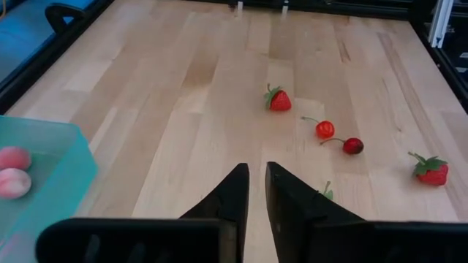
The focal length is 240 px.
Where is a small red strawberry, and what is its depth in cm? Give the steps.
Position in the image: (431, 169)
Opposite edges: (424, 183), (428, 158)
Apparent size = sqrt((428 - 424)^2 + (183 - 158)^2) = 25 px
Actual size: about 3.1 cm
Distance from the camera = focal length * actual size / apparent size = 240 * 3.1 / 25 = 29.8 cm
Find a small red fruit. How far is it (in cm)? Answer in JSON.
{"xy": [353, 145], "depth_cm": 31.6}
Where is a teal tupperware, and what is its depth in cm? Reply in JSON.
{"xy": [62, 171], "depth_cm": 23.4}
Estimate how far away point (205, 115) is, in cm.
36.2
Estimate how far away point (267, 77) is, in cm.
42.0
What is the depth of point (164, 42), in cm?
47.7
